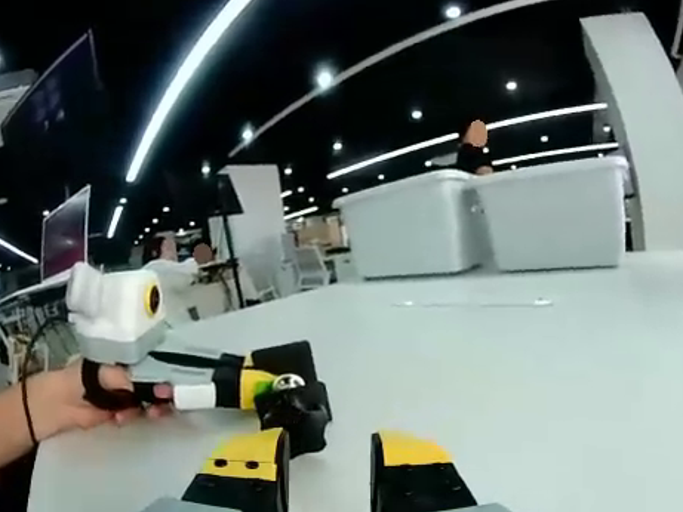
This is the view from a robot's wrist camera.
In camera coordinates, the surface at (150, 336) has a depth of 8 in.
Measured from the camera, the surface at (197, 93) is 111 in away.
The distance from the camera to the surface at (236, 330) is 22 in.
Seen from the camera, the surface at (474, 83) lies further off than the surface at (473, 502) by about 130 in.
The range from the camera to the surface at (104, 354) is 7 in.
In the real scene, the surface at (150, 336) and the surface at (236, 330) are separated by 15 in, point to point.
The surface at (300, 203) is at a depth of 198 in.
